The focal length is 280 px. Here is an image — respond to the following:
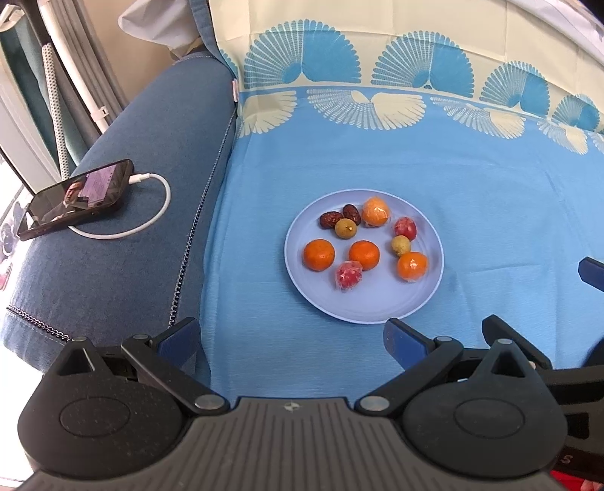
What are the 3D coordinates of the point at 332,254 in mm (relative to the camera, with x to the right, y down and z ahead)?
(45, 3, 336)

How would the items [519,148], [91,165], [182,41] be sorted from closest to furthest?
[91,165], [519,148], [182,41]

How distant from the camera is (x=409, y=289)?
31.7 cm

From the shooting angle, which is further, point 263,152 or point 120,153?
point 263,152

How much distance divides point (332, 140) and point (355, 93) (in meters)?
0.19

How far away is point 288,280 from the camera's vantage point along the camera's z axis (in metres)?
0.34

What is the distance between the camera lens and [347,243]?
36.6 centimetres

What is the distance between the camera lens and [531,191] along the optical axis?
380mm

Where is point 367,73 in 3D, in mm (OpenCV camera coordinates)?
(167, -411, 541)

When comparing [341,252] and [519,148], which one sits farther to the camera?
[519,148]

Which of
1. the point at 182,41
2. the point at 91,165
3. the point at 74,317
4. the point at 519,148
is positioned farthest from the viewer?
the point at 182,41

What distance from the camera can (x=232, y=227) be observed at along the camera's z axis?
1.308 ft

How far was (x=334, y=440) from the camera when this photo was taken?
0.158 feet

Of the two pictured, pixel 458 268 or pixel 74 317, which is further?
pixel 458 268

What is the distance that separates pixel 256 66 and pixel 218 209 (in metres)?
0.36

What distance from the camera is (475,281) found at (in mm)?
312

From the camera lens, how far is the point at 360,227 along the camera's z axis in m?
0.38

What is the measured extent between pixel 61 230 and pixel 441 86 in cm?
78.4

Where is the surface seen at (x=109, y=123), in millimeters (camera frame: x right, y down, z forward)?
(-527, -363, 609)

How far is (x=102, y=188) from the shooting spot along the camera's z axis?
0.24 metres

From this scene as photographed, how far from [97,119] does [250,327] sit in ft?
2.35

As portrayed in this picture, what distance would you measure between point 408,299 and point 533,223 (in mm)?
290

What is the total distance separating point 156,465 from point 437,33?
0.77 m
